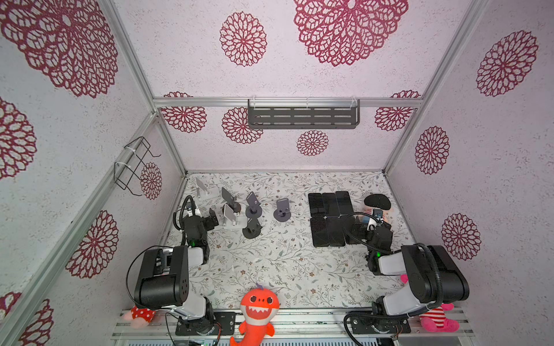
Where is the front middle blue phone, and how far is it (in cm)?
(330, 200), 109.7 cm
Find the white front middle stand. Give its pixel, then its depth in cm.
(229, 214), 98.2 cm
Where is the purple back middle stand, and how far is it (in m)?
(282, 214), 1.004 m
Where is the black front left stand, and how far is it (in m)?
(253, 229), 0.952 m
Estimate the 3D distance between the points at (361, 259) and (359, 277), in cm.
8.3
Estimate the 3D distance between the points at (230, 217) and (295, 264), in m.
0.357
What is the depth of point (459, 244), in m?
0.801
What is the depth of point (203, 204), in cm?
109.6
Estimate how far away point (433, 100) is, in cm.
92.2
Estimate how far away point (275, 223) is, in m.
1.026
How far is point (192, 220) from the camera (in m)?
0.736
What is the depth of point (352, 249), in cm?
93.7
